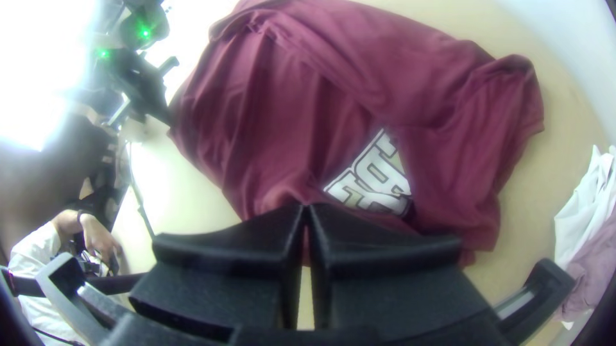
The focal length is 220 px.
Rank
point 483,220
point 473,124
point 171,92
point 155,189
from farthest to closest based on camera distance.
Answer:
point 171,92, point 155,189, point 473,124, point 483,220

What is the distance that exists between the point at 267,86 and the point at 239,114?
57mm

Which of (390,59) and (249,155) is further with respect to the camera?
(249,155)

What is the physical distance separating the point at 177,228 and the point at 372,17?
46.6 centimetres

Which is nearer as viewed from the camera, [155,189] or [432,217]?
[432,217]

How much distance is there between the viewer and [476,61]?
0.674 feet

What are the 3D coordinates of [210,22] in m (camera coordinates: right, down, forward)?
(-0.229, -0.294, 0.420)

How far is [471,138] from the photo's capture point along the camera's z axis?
7.35 inches

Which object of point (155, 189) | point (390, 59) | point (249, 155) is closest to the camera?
point (390, 59)

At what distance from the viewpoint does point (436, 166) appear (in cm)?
19.5

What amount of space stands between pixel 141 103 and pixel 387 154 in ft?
1.206

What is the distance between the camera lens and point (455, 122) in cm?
20.2

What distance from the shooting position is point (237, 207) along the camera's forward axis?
26.0 cm

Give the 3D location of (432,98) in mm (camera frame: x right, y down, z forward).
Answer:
(140, -55, 218)

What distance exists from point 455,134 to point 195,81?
0.415 meters

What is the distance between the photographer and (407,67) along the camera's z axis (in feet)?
0.786

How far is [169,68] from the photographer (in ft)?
1.017

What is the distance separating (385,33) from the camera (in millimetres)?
263

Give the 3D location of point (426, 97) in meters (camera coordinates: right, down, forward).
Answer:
(0.134, -0.056, 0.221)

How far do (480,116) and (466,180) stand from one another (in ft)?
0.245

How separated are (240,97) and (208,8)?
0.351 meters

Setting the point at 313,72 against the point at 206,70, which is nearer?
the point at 313,72

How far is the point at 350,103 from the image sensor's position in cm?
25.6
